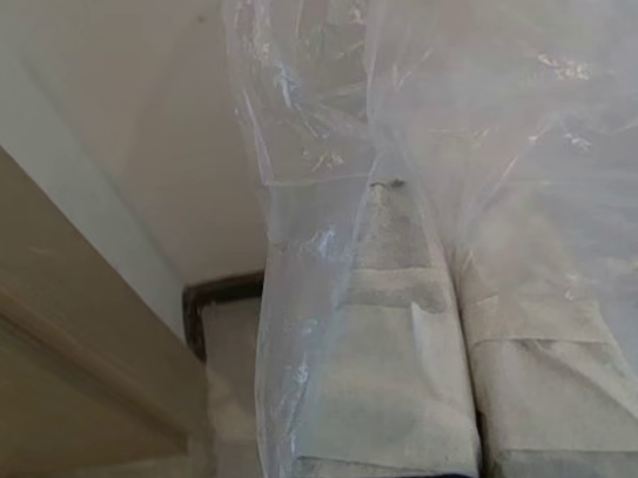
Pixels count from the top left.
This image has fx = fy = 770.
Q: How far does the camera sit from the point at (133,263) in centimeters?
A: 62.1 centimeters
Q: Let me know whether the point at (59,344) is farther from the camera than 18 centimeters. (Y/N)
A: Y
Q: the point at (31,213) vs the point at (215,147), which is further away
A: the point at (215,147)
Q: When you look at this photo, can you tell me which of the two, the point at (181,288) or the point at (183,162), is positioned farther away from the camera that took it?
A: the point at (181,288)
